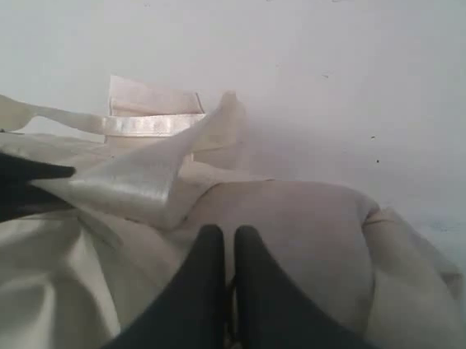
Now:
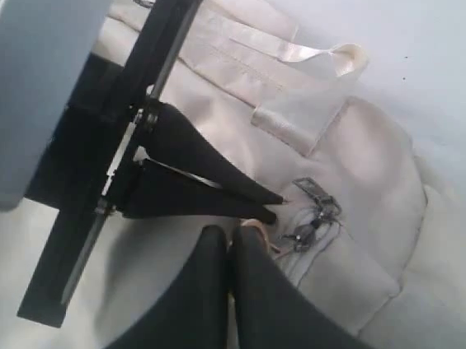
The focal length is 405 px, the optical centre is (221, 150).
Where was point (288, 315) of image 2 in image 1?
on the gripper
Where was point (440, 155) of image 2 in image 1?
[449, 243]
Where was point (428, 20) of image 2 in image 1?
[388, 89]
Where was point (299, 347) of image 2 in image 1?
on the gripper
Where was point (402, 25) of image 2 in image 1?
[361, 101]
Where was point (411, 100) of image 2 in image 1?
[395, 182]
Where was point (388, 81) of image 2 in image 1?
[364, 166]
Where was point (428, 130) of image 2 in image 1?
[426, 215]
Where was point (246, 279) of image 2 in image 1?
on the gripper
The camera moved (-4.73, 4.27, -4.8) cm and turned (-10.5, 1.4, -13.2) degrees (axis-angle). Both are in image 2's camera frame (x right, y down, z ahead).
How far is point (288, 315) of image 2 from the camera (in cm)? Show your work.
In image 1: it moves with the camera, so can't triangulate
Depth by eye ≈ 7.3 cm
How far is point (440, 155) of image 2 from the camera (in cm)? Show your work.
In image 1: (449, 243)
Lens distortion: small
Corrected for the turn = (449, 243) rotated by (10.5, -1.4, 13.2) degrees = (411, 213)
Shift in y = 213 - 155 = 58 px
Pixels from centre = 213 - 150 = 63 px
Depth = (focal length × move down - pixels from centre × move ahead) / shift = (405 × 4.27 - 63 × (-4.8)) / 58 = (1729.35 - (-302.4)) / 58 = 2031.75 / 58 = 35.0 cm
